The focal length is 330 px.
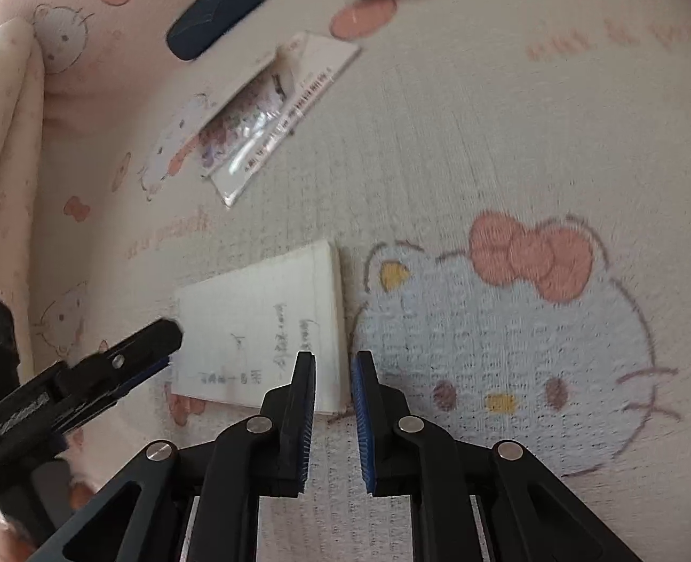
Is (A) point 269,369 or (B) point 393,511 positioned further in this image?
(A) point 269,369

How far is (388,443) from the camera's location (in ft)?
0.244

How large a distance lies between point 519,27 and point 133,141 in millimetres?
498

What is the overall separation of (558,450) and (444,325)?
6.4cm

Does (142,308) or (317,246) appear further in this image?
(142,308)

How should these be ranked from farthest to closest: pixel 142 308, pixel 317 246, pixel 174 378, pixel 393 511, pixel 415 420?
pixel 142 308, pixel 174 378, pixel 317 246, pixel 393 511, pixel 415 420

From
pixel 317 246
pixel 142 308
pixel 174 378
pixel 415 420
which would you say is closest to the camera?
pixel 415 420

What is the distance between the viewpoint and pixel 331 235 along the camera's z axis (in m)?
0.155

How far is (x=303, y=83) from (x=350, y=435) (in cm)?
21.4

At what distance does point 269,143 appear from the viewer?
0.198 metres

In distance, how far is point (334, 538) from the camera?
115mm

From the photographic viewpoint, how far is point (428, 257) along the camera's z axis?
0.416 ft

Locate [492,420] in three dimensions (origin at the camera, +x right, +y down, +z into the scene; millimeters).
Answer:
(52, 48, 99)

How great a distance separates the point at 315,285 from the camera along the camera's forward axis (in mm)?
146

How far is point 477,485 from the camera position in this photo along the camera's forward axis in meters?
0.061

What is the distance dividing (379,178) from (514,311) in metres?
0.085

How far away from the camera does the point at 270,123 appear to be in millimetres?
203

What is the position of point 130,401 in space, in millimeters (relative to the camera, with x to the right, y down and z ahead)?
(-187, 107, 230)

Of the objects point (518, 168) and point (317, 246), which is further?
point (317, 246)

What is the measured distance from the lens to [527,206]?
0.355 feet

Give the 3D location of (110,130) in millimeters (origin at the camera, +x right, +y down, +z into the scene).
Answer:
(-431, -278, 445)

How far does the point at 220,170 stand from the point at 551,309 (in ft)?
0.749

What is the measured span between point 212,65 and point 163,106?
0.110 meters
